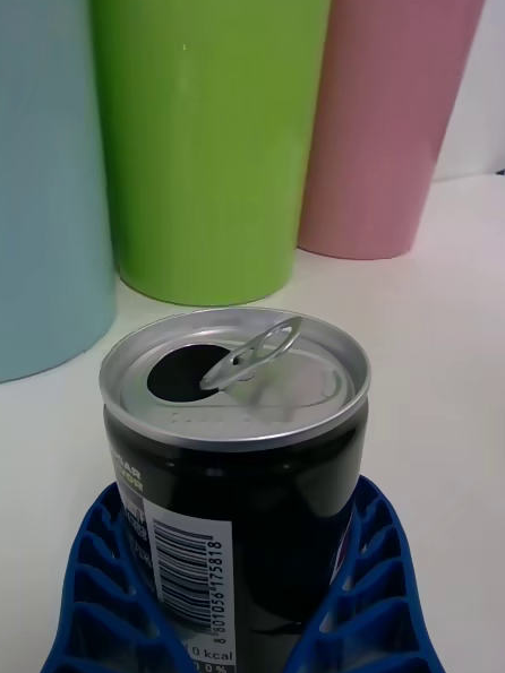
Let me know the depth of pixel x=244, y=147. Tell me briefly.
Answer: Pixel x=244, y=147 is at a depth of 27.7 cm.
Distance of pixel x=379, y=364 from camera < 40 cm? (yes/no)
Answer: Yes
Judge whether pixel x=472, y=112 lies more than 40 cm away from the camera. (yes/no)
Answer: Yes
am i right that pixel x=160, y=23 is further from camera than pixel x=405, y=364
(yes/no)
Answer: No
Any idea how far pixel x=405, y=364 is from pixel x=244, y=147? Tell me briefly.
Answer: The 3D distance between pixel x=405, y=364 and pixel x=244, y=147 comes to 17.4 cm.
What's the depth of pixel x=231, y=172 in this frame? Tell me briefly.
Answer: Pixel x=231, y=172 appears at a camera distance of 28.3 cm.
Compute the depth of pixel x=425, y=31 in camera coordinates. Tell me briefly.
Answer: The photo places pixel x=425, y=31 at a depth of 32.1 cm.
